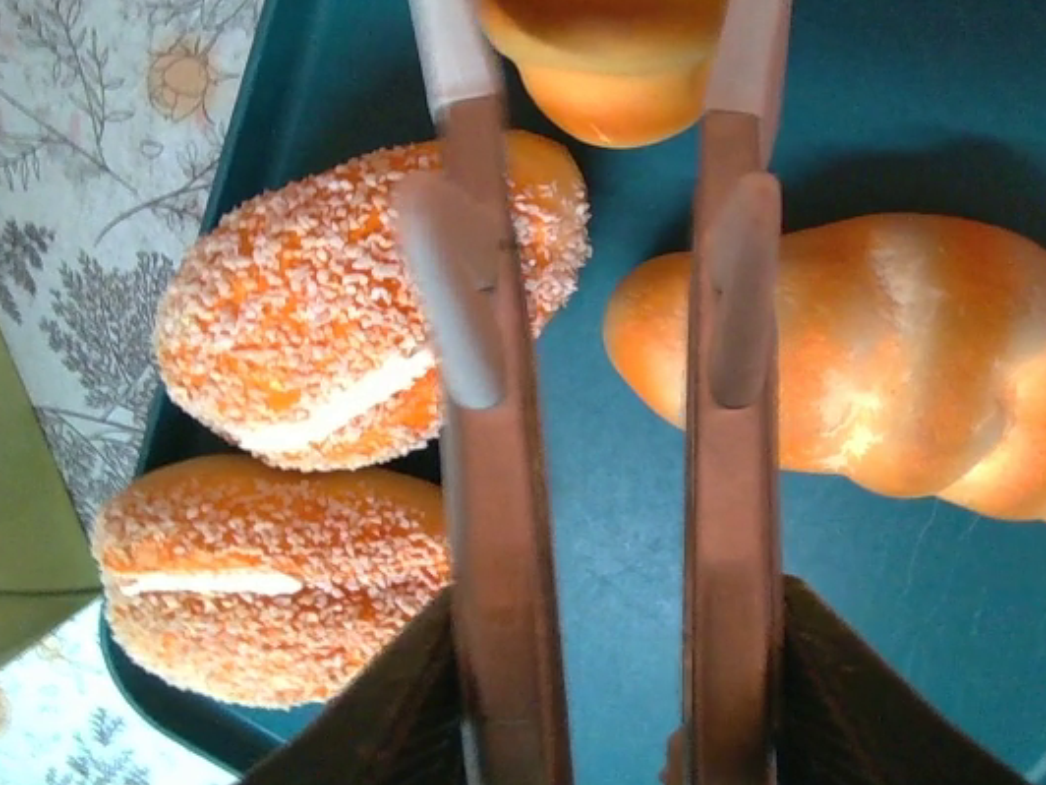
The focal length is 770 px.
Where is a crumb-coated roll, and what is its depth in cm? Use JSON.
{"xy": [256, 581], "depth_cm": 16.9}
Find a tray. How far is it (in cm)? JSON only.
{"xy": [1007, 48], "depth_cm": 15.7}
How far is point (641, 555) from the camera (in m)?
0.206
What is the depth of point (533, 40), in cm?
14.0
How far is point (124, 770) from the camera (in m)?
0.278
